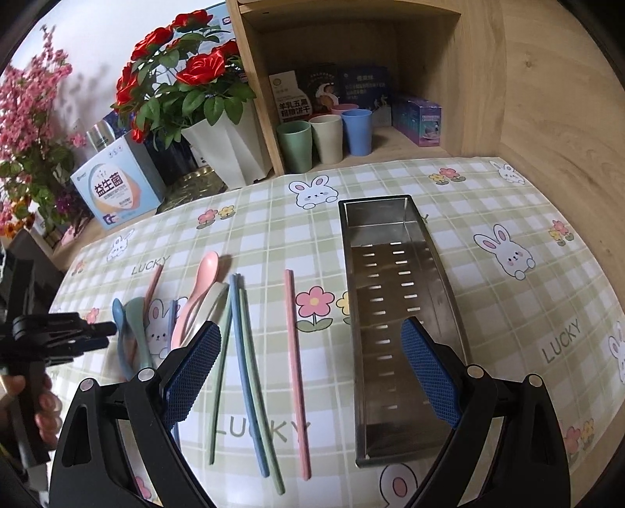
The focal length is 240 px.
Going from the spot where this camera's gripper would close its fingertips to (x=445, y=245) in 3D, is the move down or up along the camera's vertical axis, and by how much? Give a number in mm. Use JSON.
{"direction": "up", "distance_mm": 55}

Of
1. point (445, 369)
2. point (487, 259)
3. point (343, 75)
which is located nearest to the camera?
point (445, 369)

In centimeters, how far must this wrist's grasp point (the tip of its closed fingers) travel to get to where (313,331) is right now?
11.1

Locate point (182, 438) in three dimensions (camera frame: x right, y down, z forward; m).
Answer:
(-0.127, 0.179, 0.169)

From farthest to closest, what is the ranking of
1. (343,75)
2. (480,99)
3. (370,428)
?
(343,75)
(480,99)
(370,428)

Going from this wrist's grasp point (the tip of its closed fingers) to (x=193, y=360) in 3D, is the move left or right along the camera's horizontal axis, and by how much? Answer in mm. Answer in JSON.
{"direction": "left", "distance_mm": 46}

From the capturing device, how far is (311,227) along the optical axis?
34.2cm

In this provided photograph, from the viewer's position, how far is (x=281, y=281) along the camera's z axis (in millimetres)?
286

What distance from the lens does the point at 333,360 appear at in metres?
0.210

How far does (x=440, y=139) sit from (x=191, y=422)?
0.738 meters

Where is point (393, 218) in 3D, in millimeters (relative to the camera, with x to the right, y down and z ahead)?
(116, -57, 310)

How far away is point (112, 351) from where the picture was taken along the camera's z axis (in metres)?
0.249

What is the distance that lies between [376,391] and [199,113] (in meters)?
0.486

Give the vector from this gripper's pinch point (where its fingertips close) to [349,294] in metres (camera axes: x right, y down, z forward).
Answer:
(0.035, -0.006, 0.080)

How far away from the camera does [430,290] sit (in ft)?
0.765

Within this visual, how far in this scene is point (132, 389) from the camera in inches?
2.20

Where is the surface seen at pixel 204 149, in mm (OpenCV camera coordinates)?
(-209, -224, 419)

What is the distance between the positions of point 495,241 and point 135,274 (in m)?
0.582

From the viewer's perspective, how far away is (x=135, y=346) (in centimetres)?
25.0

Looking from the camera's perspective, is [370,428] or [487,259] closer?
[370,428]

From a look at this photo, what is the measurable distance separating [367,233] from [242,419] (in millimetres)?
263

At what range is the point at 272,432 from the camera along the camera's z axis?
171 millimetres

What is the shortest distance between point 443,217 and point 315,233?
7.49 inches

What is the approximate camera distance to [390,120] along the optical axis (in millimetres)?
638

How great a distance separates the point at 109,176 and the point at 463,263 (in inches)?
31.69

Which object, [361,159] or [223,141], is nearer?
[223,141]

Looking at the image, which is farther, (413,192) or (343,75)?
(343,75)
